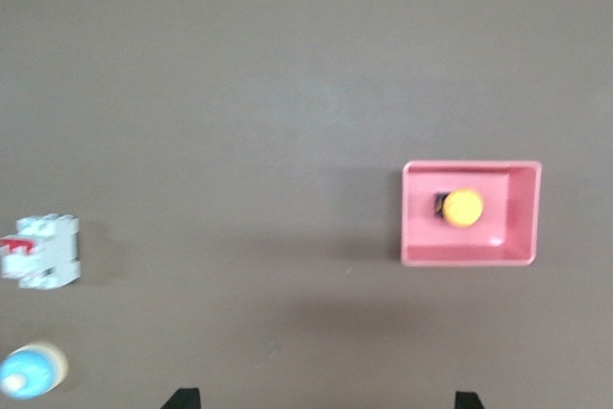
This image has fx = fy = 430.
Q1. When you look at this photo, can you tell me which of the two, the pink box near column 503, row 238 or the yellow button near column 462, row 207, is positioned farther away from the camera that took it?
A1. The farther one is the pink box.

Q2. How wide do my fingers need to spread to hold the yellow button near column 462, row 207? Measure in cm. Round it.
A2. 4 cm, roughly.

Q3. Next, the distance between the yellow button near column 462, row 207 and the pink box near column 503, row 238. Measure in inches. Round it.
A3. Looks like 5 in.

